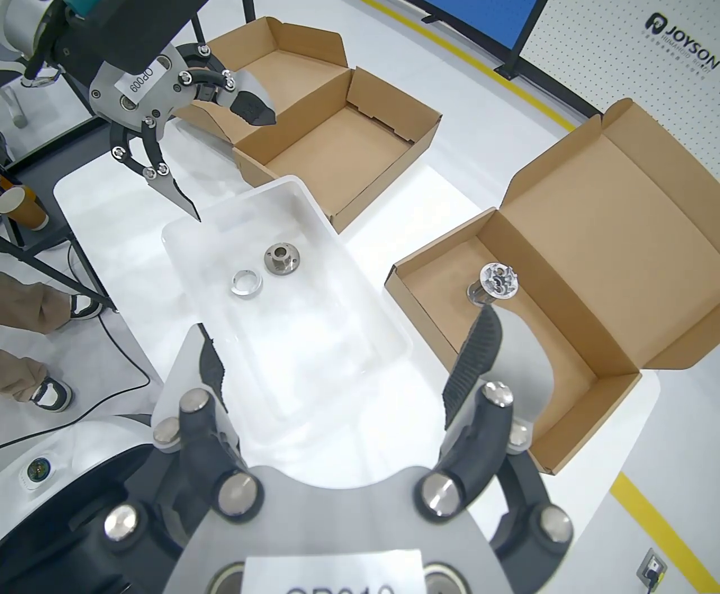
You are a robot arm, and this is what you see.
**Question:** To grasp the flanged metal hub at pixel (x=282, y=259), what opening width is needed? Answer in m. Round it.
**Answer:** 0.06 metres

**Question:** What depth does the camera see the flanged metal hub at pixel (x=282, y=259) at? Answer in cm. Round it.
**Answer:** 41 centimetres

